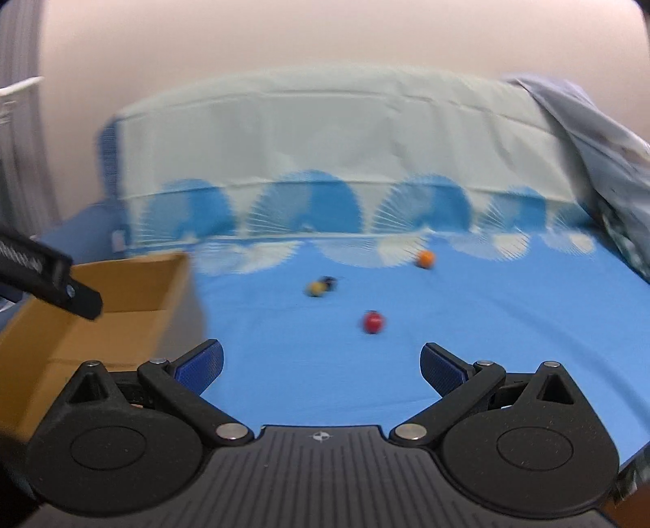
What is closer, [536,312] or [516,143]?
[536,312]

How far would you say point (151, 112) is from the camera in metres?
0.611

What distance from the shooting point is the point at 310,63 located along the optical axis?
2.254ft

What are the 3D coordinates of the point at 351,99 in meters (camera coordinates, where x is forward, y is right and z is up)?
(0.636, 0.070, 0.408)

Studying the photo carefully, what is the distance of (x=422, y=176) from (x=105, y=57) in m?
1.067

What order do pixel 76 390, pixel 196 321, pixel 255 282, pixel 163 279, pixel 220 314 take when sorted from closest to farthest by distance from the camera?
pixel 76 390, pixel 196 321, pixel 163 279, pixel 220 314, pixel 255 282

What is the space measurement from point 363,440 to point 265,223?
69.1 cm

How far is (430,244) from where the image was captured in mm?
690

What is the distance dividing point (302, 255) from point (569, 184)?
85.7cm

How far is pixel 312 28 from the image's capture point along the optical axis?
638 millimetres

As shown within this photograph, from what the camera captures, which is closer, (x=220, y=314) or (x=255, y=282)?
(x=220, y=314)

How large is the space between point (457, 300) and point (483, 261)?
179mm

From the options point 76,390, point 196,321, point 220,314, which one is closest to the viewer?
point 76,390

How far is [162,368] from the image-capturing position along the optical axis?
85 mm

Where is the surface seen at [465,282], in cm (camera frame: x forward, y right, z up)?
(55.3, 28.2, -2.0)

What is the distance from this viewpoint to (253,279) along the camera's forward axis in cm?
59.9

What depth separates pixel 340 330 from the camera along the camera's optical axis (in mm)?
465

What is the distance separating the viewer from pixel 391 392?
13.90 inches

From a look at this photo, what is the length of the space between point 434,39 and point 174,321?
0.945 metres

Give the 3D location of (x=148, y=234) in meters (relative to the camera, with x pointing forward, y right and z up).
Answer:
(0.694, -0.450, 0.097)

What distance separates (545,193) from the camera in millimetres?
705

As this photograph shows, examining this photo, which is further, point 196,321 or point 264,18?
point 264,18

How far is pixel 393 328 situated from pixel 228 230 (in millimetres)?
463
